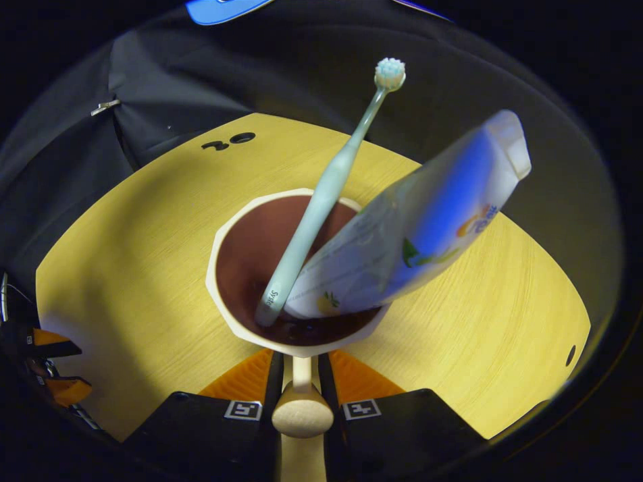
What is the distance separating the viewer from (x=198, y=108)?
444 mm

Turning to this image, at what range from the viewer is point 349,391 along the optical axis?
0.073 m

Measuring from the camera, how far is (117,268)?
0.196 metres

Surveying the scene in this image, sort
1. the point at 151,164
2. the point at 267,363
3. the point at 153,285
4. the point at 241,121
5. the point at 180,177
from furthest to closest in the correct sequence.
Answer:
the point at 241,121 → the point at 151,164 → the point at 180,177 → the point at 153,285 → the point at 267,363

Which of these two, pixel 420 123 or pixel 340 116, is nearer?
pixel 420 123

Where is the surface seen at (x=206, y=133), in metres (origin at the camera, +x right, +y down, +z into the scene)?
(-0.283, -0.317, 0.434)

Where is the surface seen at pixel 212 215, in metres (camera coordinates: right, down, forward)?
(-0.137, -0.039, 0.250)

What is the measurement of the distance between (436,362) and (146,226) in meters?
0.399

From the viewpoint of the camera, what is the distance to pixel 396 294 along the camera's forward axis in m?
0.065

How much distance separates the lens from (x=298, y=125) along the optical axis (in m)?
0.408

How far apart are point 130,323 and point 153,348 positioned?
51 mm

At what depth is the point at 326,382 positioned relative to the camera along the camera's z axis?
82 mm

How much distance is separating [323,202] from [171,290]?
196 mm

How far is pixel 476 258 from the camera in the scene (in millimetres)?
203

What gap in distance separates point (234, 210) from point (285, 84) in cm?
30.7

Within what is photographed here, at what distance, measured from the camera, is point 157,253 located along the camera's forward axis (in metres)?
0.212

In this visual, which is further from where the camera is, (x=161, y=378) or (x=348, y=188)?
(x=348, y=188)

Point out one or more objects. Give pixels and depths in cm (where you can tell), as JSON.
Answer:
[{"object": "white-and-blue toothpaste tube", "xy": [419, 225]}, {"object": "pale-green toothbrush", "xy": [324, 194], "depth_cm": 9.1}]
